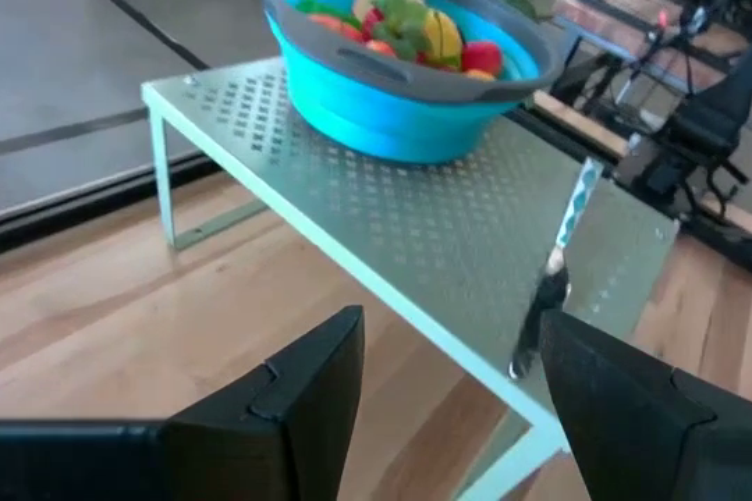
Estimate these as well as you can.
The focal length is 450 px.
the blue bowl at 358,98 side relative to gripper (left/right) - left
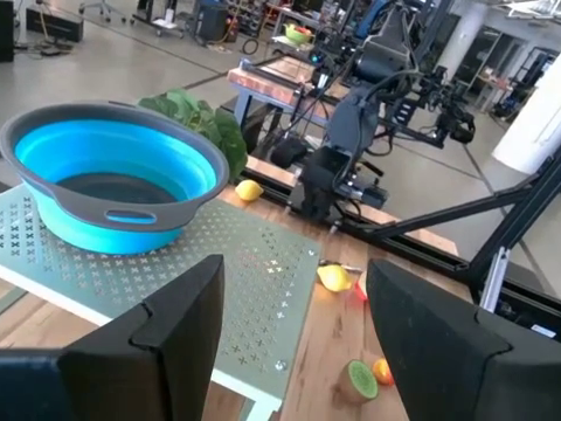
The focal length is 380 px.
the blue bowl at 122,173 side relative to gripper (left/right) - left
